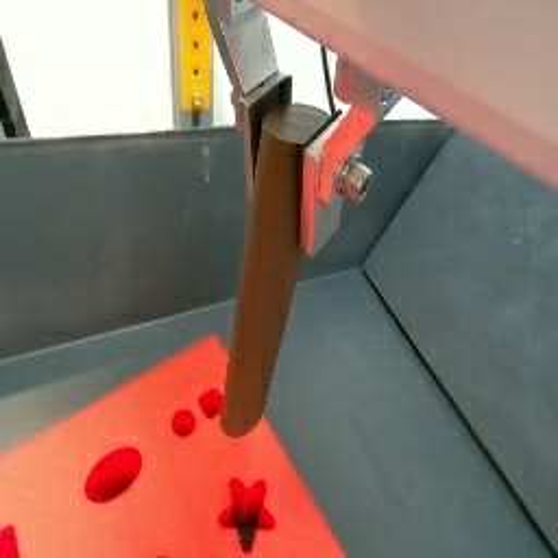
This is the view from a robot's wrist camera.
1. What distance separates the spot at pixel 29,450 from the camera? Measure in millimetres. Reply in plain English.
The range from the camera to the spot at pixel 29,450 is 233 mm.
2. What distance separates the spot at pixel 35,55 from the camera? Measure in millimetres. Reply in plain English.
The range from the camera to the spot at pixel 35,55 is 348 mm.
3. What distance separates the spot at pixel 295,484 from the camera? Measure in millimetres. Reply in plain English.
The range from the camera to the spot at pixel 295,484 is 246 mm.
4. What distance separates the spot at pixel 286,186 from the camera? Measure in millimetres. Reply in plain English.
The range from the camera to the spot at pixel 286,186 is 126 mm.
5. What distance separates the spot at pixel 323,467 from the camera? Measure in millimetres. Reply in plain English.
The range from the camera to the spot at pixel 323,467 is 310 mm.
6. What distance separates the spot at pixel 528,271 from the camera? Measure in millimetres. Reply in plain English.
The range from the camera to the spot at pixel 528,271 is 352 mm.
